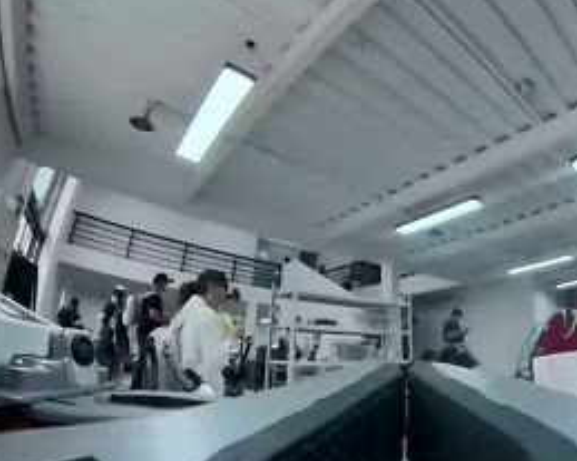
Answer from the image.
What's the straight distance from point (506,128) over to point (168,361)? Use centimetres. ~303.6 cm
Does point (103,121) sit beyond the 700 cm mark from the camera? no
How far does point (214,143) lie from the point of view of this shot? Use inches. 118.1 in from the camera.
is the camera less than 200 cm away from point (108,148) no
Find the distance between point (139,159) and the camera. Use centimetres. Maybe 375.8 cm.
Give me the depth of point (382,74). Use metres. The camera is 2.170 m from point (382,74).
